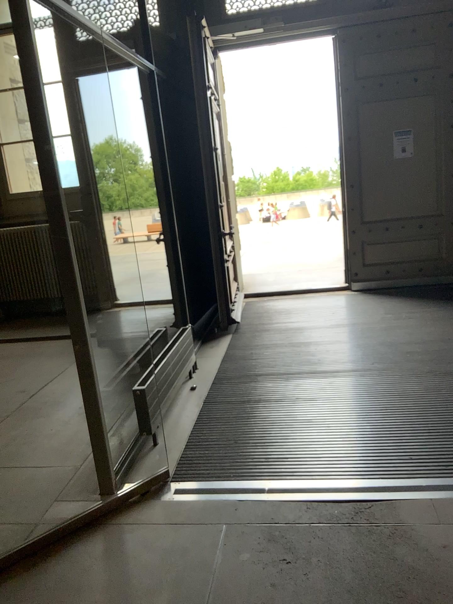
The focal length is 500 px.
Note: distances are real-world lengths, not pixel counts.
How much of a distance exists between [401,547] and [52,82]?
2.38m

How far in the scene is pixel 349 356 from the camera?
3.99 meters

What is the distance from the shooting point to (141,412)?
120 inches

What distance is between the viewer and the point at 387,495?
7.43 feet

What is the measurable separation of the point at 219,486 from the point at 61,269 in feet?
4.21

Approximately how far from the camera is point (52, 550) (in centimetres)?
216

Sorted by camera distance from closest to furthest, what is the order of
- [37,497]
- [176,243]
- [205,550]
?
[205,550]
[37,497]
[176,243]

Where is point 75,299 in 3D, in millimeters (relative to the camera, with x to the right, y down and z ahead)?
(-696, -3, 2309)

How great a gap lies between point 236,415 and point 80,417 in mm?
1081

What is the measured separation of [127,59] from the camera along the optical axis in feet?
10.4

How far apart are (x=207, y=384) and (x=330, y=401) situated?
964 mm

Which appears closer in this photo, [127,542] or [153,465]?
[127,542]

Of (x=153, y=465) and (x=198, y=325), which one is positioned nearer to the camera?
(x=153, y=465)

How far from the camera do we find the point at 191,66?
14.4ft

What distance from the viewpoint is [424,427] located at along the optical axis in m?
2.81

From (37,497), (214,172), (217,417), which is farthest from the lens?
(214,172)

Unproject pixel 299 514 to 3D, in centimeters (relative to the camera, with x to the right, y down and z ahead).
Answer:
(31, 93, 220)

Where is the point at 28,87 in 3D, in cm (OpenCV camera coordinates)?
(-84, -89, 212)

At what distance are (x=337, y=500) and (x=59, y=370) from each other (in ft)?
9.39

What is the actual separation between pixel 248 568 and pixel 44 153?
1.88m

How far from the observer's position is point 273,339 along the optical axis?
4594mm

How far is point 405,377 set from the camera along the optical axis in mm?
3469

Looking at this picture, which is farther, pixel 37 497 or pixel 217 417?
pixel 217 417
